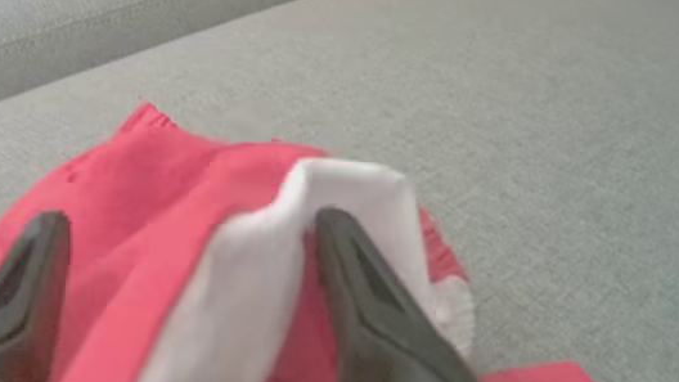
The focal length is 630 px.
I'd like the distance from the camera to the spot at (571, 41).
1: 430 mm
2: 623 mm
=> 1
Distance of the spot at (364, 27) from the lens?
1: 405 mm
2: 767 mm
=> 1
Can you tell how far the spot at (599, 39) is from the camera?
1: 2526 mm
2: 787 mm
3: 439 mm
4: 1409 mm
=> 3
